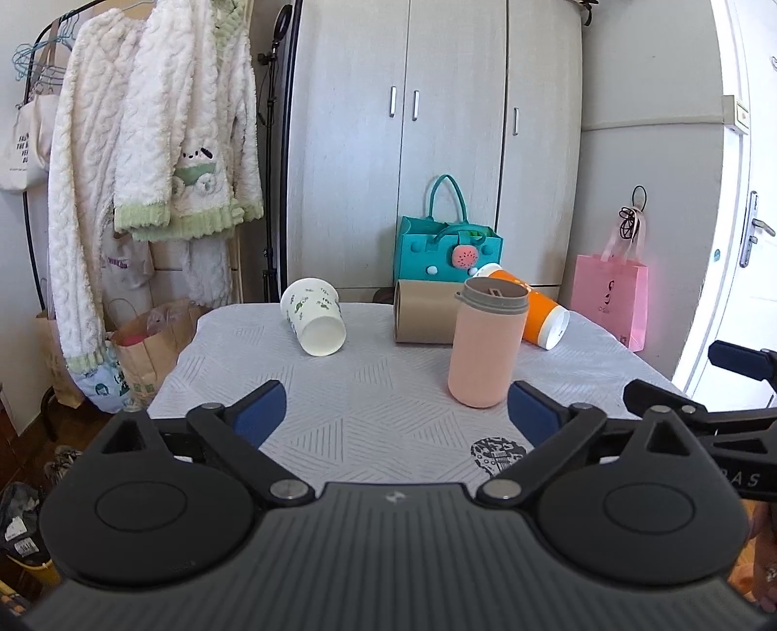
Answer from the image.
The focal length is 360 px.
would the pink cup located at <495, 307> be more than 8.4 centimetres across no
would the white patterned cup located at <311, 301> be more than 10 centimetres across no
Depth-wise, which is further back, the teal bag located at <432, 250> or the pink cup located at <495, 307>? the teal bag
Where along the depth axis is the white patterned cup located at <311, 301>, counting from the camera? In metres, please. ~0.397 metres
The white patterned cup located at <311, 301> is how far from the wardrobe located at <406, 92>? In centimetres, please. ~86.5 centimetres
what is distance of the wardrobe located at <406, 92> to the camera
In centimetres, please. ~97.4 centimetres
